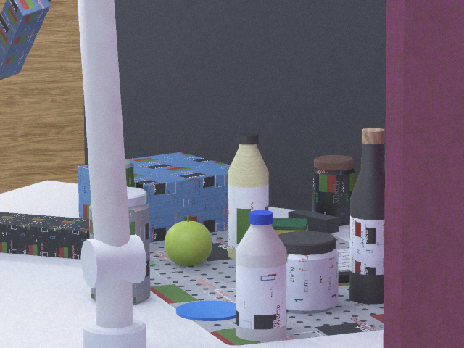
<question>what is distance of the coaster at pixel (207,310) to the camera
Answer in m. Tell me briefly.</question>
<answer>The depth of the coaster at pixel (207,310) is 2.77 meters.</answer>
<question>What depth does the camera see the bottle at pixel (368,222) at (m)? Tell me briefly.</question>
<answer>From the viewpoint of this photo, the bottle at pixel (368,222) is 2.80 meters away.</answer>
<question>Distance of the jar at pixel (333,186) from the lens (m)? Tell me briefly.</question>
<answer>The camera is separated from the jar at pixel (333,186) by 3.27 meters.</answer>
